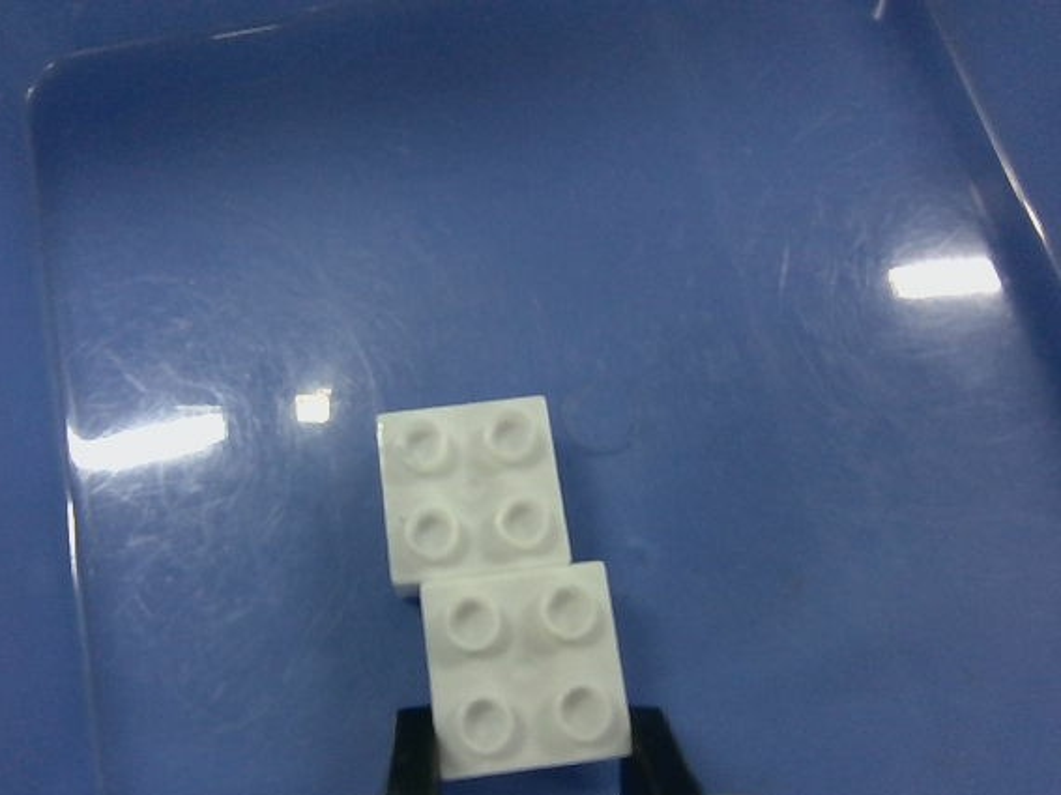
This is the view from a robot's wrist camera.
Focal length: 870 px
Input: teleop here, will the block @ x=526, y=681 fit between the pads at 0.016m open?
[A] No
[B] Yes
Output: [A] No
